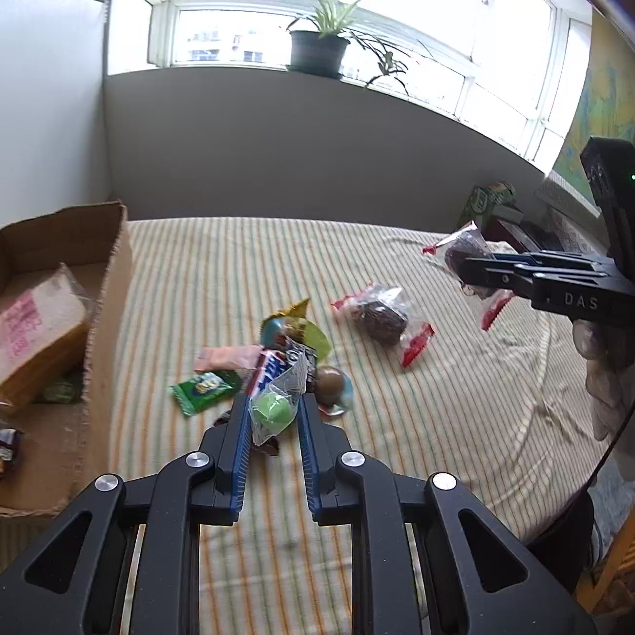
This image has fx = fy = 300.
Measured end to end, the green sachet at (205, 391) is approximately 5cm.
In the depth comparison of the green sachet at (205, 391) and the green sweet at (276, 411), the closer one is the green sweet.
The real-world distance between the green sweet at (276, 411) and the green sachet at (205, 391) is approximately 9cm.
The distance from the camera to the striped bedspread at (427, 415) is 20cm.
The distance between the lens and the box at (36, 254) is 23cm.
